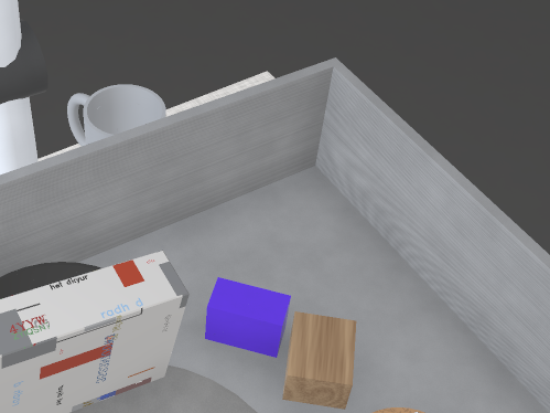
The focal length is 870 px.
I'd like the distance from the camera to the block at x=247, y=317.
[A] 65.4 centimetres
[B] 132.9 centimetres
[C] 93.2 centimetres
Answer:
A
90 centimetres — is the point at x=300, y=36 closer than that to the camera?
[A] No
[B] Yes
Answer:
A
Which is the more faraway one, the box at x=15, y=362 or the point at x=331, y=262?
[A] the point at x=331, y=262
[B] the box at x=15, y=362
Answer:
A
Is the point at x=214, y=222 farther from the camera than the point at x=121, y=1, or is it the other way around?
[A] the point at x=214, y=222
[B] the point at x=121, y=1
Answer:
B
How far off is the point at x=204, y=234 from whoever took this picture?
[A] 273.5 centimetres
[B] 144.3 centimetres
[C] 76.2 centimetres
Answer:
C
